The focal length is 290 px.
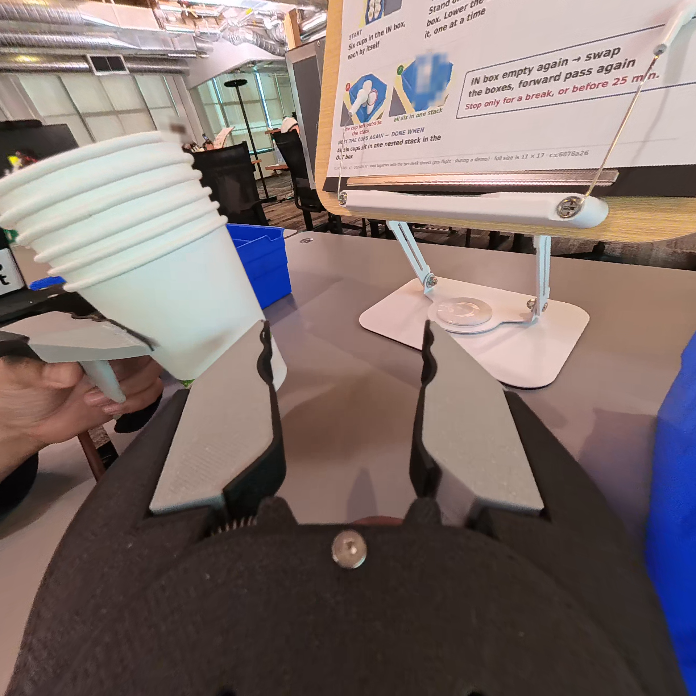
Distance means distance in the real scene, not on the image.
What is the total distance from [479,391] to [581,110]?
19.6 centimetres

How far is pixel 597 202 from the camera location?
0.17 m

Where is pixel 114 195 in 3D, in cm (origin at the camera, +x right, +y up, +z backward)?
(-9.4, 6.1, -11.7)

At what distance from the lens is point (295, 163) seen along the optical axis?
8.807ft

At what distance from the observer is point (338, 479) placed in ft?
0.71

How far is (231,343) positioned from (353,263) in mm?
424

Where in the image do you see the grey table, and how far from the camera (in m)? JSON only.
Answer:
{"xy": [339, 376], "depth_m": 0.306}

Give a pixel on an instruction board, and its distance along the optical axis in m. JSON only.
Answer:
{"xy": [489, 94], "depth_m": 0.200}

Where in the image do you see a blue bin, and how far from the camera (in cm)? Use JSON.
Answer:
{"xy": [263, 260], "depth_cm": 42.3}

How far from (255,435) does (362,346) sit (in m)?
0.27

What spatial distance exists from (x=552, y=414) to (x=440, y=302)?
19.1cm

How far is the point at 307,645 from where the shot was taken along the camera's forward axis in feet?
0.13

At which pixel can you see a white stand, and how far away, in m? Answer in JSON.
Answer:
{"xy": [482, 327], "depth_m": 0.326}

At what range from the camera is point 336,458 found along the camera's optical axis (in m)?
0.23

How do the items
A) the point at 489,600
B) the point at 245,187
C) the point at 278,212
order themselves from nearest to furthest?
the point at 489,600, the point at 245,187, the point at 278,212

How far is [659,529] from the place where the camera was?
0.14 meters

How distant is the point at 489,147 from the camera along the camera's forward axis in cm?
20.5

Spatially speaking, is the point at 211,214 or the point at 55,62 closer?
the point at 211,214

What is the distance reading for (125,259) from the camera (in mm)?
128

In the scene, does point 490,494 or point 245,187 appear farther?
point 245,187

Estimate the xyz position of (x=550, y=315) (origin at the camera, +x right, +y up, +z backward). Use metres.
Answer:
(0.230, 0.037, -0.333)
